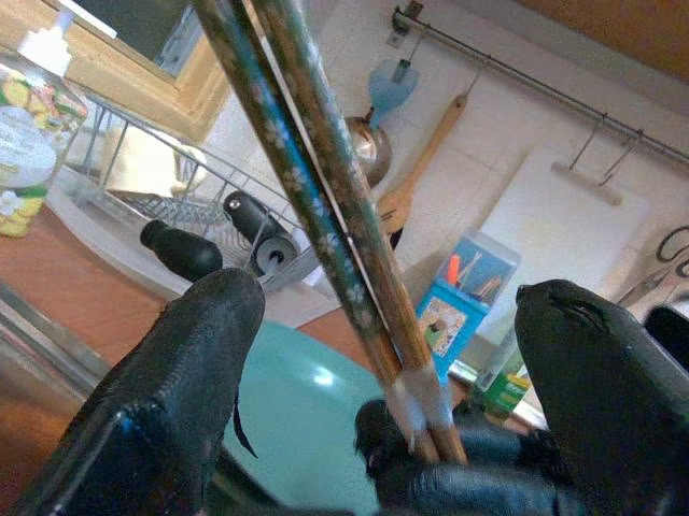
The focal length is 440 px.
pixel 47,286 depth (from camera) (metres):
0.313
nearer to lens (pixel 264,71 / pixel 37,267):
pixel 264,71
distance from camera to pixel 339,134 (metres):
0.077
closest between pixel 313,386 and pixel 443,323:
pixel 313,386
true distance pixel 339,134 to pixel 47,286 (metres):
0.322
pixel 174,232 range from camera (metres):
0.407
